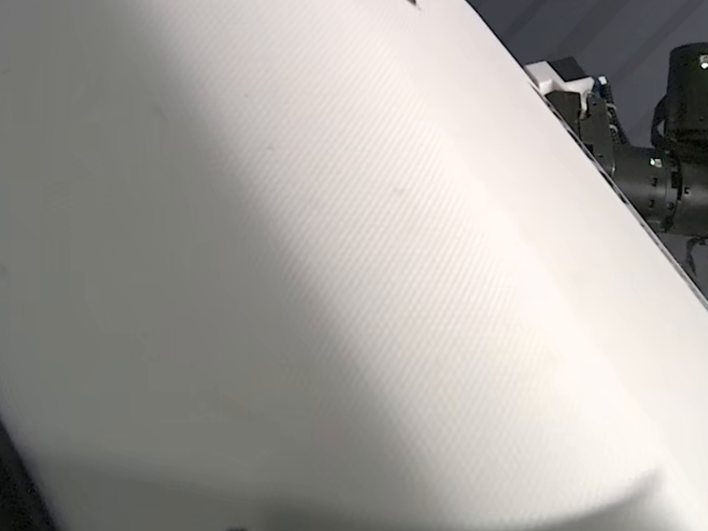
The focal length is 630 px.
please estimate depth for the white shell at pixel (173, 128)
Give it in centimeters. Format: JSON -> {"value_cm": 10.8}
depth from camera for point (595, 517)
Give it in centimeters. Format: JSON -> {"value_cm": 9.0}
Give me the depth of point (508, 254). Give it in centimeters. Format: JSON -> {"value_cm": 10.2}
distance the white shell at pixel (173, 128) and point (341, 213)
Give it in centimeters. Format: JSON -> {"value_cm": 3.0}
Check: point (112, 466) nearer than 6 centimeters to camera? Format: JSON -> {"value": false}
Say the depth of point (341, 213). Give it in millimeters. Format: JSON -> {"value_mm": 101}
